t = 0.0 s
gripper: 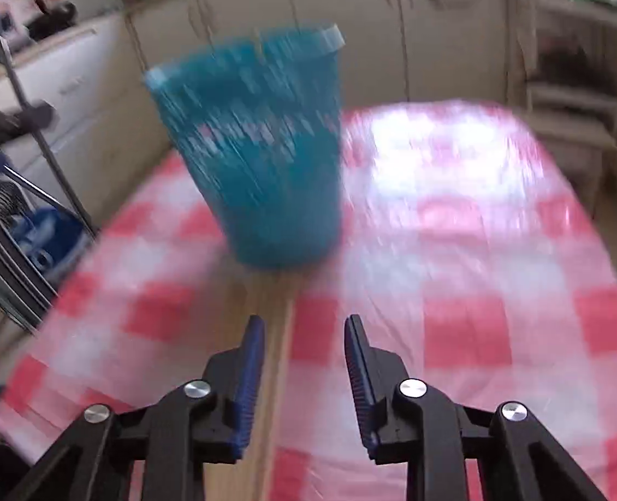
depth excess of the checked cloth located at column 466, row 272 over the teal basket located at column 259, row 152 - 4.6 centimetres
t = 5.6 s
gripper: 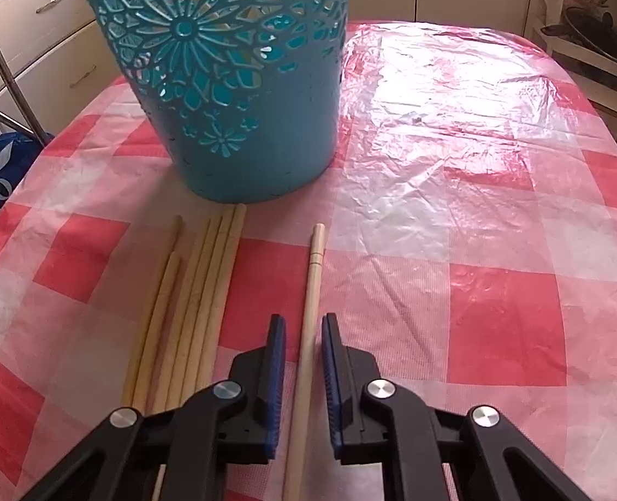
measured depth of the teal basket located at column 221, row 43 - 9.8 centimetres
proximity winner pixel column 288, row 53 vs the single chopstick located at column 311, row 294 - pixel column 288, row 53
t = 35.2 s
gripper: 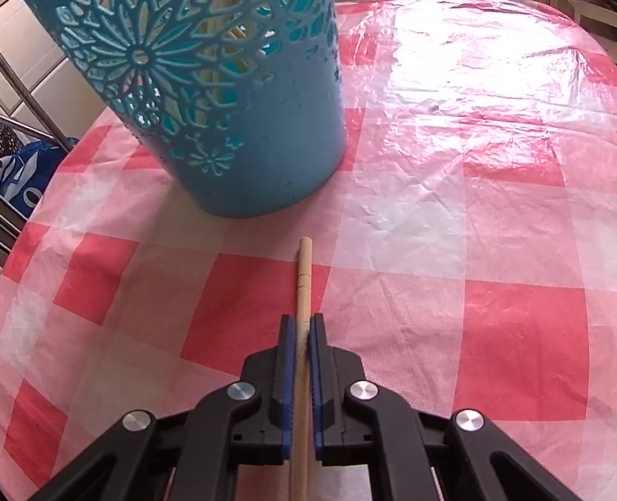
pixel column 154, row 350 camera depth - 14.2 centimetres
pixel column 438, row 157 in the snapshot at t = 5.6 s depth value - 18.3 centimetres
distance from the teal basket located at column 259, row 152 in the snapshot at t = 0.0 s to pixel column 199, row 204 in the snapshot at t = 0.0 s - 19.5 centimetres
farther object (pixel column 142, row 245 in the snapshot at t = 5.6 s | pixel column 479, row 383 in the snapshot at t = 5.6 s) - pixel column 142, row 245 in the snapshot at t = 5.6 s
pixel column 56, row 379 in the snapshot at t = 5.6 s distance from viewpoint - 12.1 centimetres
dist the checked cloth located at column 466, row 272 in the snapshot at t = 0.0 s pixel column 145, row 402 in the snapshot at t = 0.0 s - 24.7 centimetres
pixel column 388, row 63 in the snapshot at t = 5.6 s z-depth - 25.5 centimetres
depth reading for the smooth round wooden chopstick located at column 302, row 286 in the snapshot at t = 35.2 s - 14.0 centimetres
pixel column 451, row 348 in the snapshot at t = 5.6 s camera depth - 12.0 centimetres
